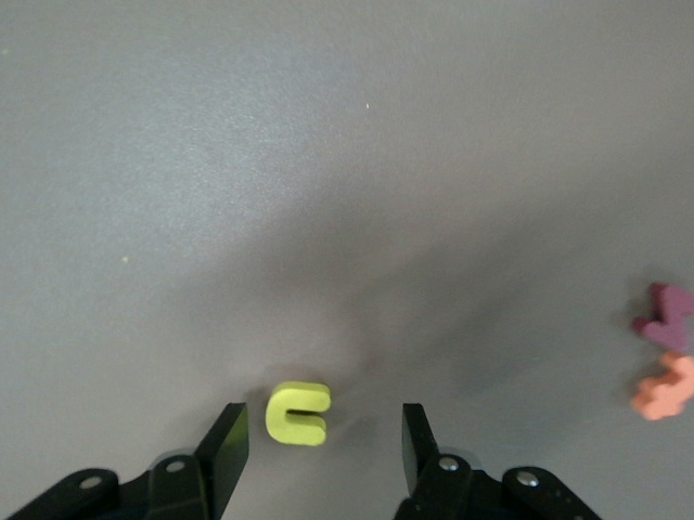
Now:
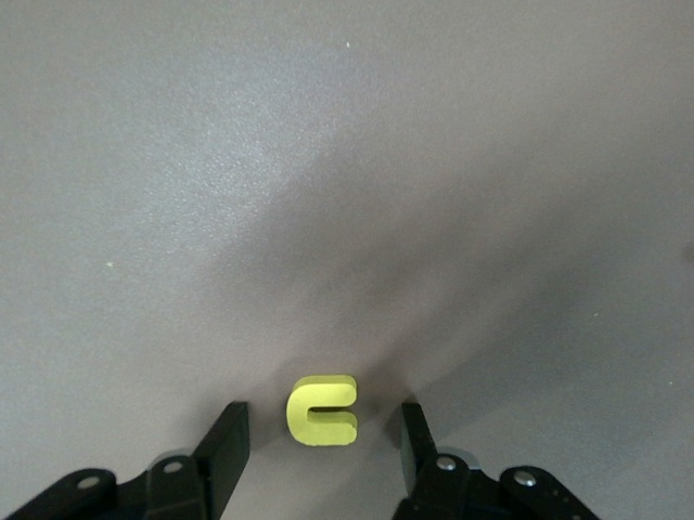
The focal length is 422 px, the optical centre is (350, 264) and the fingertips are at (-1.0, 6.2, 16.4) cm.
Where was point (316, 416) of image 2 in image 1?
[292, 417]
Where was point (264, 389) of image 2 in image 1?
[248, 390]
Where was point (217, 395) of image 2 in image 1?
[208, 395]
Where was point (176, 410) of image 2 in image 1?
[170, 409]
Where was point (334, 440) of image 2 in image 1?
[305, 440]
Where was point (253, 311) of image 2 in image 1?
[248, 318]
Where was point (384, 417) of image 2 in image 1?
[349, 423]
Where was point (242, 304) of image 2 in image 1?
[239, 311]
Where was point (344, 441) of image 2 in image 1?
[314, 442]
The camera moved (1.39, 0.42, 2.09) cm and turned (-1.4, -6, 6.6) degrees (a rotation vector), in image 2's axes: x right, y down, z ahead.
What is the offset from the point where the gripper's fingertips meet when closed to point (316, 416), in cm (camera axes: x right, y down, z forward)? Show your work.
Same point in image 1: (292, 417)
Lens distortion: small
Corrected for the turn = (292, 417) rotated by (1.4, 6, -6.6) degrees = (354, 408)
Shift in x = 354 - 316 = 38 px
Pixels from centre = 354 - 350 = 4 px
Depth = (focal length * move right - pixels from centre * move ahead) / shift = (422 * 1.39 - 4 * 2.09) / 38 = (586.58 - 8.36) / 38 = 578.22 / 38 = 15.2 cm
Right of the camera = (x - centre x) * depth / focal length = (316 - 350) * 15.2 / 422 = -1.2 cm
Down from the camera = (y - centre y) * depth / focal length = (416 - 264) * 15.2 / 422 = 5.5 cm
From the fingertips = (right, down, depth) - fingertips = (-1.2, 5.5, 15.2) - (-1.0, 6.2, 16.4) = (-0.2, -0.7, -1.2) cm
Between the fingers? yes
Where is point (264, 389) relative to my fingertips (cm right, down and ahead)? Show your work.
Same point in image 1: (248, 390)
Lens distortion: small
Corrected for the turn = (248, 390) rotated by (1.4, 6, -6.6) degrees = (308, 385)
Shift in x = 308 - 264 = 44 px
Pixels from centre = 308 - 350 = -42 px
Depth = (focal length * move right - pixels from centre * move ahead) / shift = (422 * 1.39 - (-42) * 2.09) / 44 = (586.58 - (-87.78)) / 44 = 674.36 / 44 = 15.3 cm
Right of the camera = (x - centre x) * depth / focal length = (264 - 350) * 15.3 / 422 = -3.1 cm
Down from the camera = (y - centre y) * depth / focal length = (389 - 264) * 15.3 / 422 = 4.5 cm
From the fingertips = (right, down, depth) - fingertips = (-3.1, 4.5, 15.3) - (-1.0, 6.2, 16.4) = (-2.1, -1.7, -1.1) cm
Between the fingers? no
